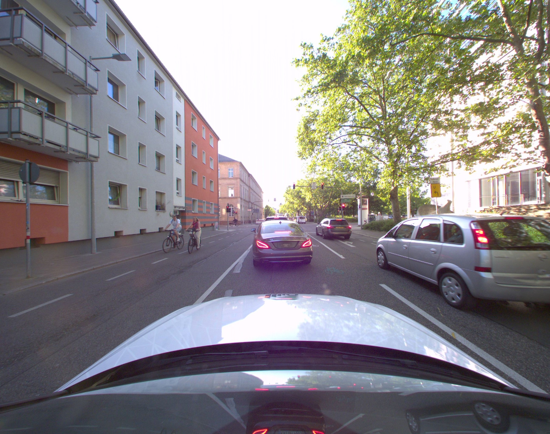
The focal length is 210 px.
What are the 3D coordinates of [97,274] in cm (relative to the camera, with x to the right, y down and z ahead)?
(-553, 175, 627)

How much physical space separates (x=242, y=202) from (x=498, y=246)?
151 ft

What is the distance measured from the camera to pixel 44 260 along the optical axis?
24.7ft

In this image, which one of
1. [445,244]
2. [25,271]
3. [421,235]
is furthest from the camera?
[25,271]

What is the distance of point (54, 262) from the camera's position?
7.36m

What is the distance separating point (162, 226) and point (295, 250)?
12589mm

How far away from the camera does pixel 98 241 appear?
32.1ft

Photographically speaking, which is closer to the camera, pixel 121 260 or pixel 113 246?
pixel 121 260

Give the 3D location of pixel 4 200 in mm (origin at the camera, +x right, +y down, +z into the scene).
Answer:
(-8790, -472, 6591)

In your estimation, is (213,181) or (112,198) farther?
(213,181)

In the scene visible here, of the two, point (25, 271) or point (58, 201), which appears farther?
point (58, 201)

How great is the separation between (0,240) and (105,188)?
14.0 feet

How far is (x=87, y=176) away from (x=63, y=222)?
223 centimetres

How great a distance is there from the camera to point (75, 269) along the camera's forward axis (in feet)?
21.5

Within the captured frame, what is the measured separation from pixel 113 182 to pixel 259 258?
9.85 meters

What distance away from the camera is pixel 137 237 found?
489 inches

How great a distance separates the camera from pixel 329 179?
155ft

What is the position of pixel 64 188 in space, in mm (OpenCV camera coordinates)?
(-8597, -1086, 8244)

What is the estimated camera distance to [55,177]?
8.01 metres

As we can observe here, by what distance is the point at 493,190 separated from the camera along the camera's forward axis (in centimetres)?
2132

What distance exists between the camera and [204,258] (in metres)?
8.24

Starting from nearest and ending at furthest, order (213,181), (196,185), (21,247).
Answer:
(21,247) → (196,185) → (213,181)

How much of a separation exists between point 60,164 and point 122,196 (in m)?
3.52
